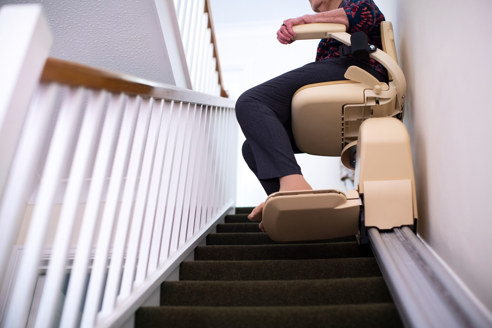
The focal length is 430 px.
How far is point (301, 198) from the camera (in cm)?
149.6
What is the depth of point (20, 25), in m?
1.03
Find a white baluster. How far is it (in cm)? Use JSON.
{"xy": [126, 210], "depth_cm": 142.6}
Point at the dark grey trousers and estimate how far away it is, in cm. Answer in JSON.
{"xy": [277, 118], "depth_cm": 178.5}
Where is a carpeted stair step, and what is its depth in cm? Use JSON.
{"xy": [276, 292], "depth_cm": 146.0}
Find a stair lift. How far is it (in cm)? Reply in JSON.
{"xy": [358, 145], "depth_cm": 166.7}
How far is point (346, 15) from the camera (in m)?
1.75
